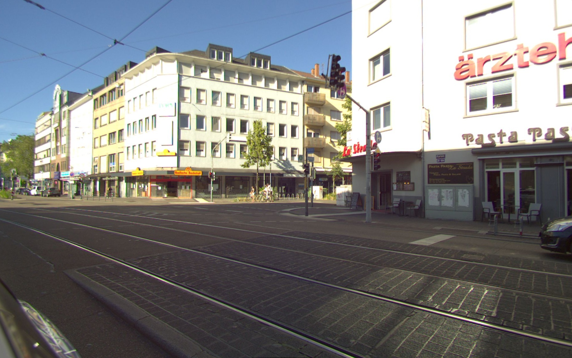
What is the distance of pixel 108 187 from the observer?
135ft

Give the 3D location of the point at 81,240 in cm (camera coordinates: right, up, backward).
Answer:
(-531, -160, -790)

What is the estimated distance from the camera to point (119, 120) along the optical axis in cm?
4264

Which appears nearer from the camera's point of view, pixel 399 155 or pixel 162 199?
pixel 399 155

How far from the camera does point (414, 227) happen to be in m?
12.1

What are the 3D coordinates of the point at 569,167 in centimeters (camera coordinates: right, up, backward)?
(1144, 41, -1181)

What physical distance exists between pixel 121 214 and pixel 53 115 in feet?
222

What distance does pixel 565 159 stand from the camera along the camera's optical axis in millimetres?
11730

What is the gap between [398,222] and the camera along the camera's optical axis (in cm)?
1346

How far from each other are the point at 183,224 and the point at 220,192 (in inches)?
996

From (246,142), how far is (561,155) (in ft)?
94.1

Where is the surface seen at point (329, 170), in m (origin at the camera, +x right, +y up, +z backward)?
(6.60, 0.99, -40.85)

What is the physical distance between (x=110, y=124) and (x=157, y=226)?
41.7 m

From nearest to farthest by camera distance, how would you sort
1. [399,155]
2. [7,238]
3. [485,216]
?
[7,238] → [485,216] → [399,155]

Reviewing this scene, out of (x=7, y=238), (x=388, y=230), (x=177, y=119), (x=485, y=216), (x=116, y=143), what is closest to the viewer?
(x=7, y=238)

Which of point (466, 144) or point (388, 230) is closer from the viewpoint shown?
point (388, 230)

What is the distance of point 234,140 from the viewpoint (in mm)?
37040

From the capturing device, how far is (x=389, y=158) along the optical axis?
17.1m

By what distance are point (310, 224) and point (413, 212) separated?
6546 millimetres

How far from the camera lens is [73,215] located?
1541 cm

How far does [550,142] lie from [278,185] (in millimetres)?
29950

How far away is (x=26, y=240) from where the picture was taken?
7.97 m

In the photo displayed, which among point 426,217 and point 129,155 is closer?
point 426,217
